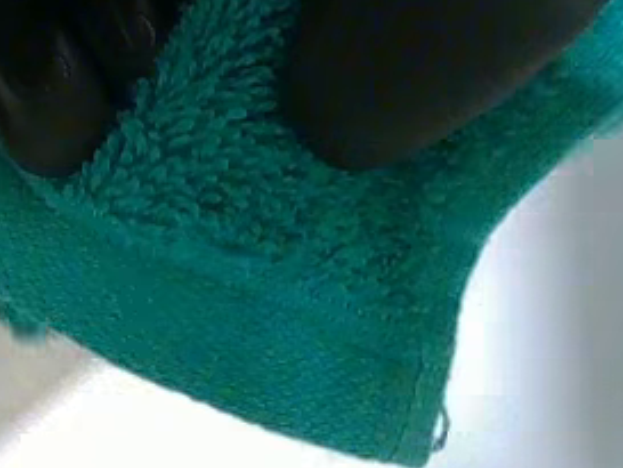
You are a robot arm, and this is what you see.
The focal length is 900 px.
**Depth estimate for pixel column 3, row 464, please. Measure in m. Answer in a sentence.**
From the lens, pixel column 3, row 464 is about 0.536 meters away.

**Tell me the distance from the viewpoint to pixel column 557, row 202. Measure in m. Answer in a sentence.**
As far as I can tell, pixel column 557, row 202 is 0.437 meters from the camera.

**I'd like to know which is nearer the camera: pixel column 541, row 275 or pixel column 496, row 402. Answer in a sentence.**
Comparing pixel column 541, row 275 and pixel column 496, row 402, the smaller distance from the camera belongs to pixel column 496, row 402.

